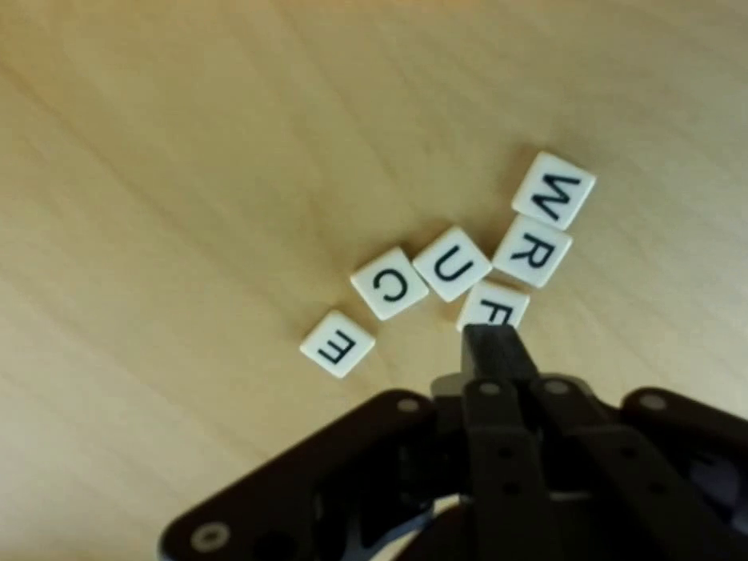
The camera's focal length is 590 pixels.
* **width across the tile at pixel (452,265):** 1.8 centimetres
